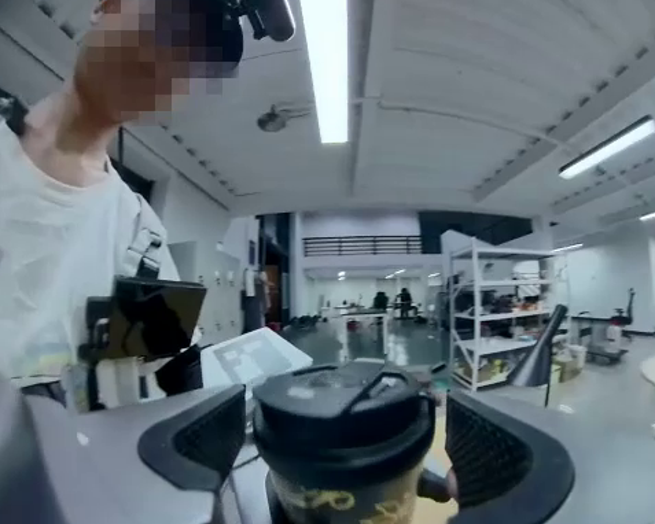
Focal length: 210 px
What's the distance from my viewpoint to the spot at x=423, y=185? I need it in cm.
268 centimeters
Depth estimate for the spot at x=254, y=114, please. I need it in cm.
157 centimeters
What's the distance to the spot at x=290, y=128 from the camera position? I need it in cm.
177 centimeters
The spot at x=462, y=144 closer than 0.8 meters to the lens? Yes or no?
No
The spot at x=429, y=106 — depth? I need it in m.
1.38 meters
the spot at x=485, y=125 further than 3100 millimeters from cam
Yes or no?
No
